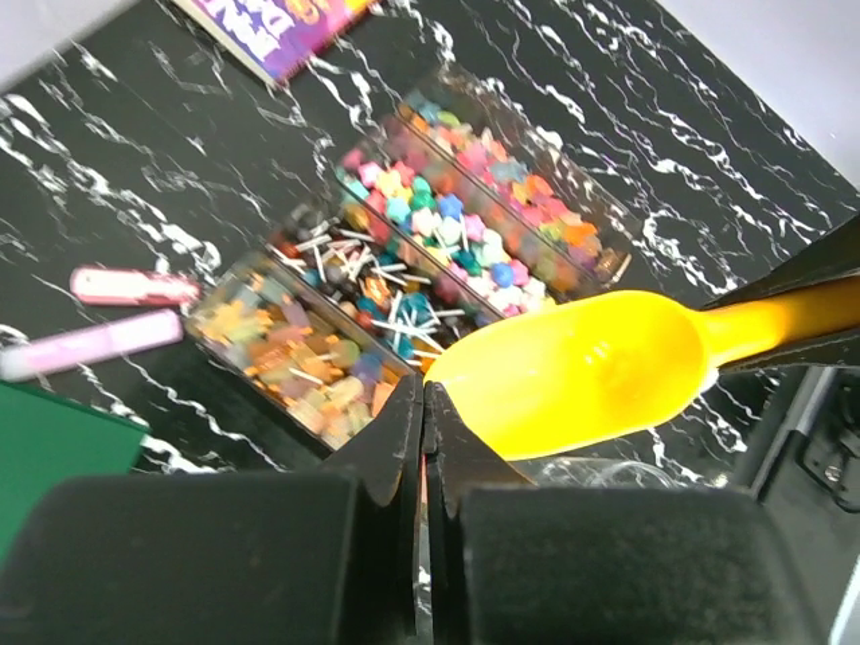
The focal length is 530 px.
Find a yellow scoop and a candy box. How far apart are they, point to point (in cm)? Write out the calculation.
Yellow scoop: pixel (583, 372), depth ~ 23.2 cm
Candy box: pixel (266, 325), depth ~ 41.2 cm
Offset in the image plane ~ 19.8 cm
Depth offset = 41.2 - 23.2 = 18.0 cm
Straight-line distance = sqrt(offset in the image plane**2 + depth offset**2) = sqrt(19.8**2 + 18.0**2) = 26.8 cm
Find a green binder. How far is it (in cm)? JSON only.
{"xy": [55, 440], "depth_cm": 36.1}
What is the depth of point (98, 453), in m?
0.37
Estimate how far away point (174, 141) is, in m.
0.43
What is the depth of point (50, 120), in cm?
41.3
